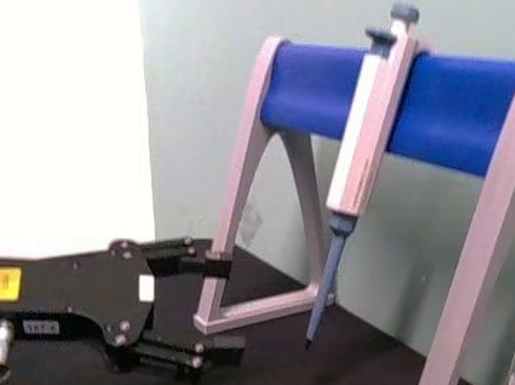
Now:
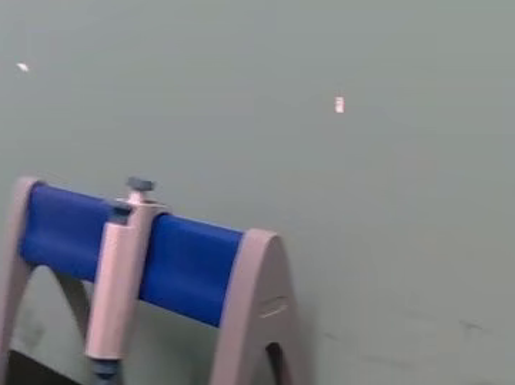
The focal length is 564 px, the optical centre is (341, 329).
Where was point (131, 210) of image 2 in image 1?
[394, 41]
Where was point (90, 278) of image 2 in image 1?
[332, 135]
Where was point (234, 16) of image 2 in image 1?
out of view
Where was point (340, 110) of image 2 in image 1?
out of view
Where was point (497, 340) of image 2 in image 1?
out of view
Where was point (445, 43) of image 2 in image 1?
out of view
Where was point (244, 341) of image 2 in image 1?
out of view
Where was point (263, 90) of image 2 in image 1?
out of view
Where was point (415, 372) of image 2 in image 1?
out of view
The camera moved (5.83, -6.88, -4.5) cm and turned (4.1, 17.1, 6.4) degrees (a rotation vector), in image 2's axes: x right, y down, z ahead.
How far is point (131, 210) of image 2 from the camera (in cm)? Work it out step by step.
Same point in image 1: (394, 41)
Lens distortion: small
With the camera's turn undone = (394, 41) rotated by (-4.1, -17.1, -6.4) degrees = (195, 89)
Disparity in y = 89 − 210 = -121 px
Pixels from centre = 89 − 329 = -240 px
Depth = (focal length × move down − pixels from centre × move ahead) ÷ disparity = (564 × (-6.88) − (-240) × (-4.5)) ÷ (-121) = (-3880.32 − 1080) ÷ (-121) = -4960.32 ÷ (-121) = 41.0 cm
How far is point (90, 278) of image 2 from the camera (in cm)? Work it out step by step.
Same point in image 1: (332, 135)
Lens distortion: small
With the camera's turn undone = (332, 135) rotated by (-4.1, -17.1, -6.4) degrees = (139, 182)
Disparity in y = 182 − 278 = -96 px
Pixels from centre = 182 − 329 = -147 px
Depth = (focal length × move down − pixels from centre × move ahead) ÷ disparity = (564 × (-6.88) − (-147) × (-4.5)) ÷ (-96) = (-3880.32 − 661.5) ÷ (-96) = -4541.82 ÷ (-96) = 47.3 cm
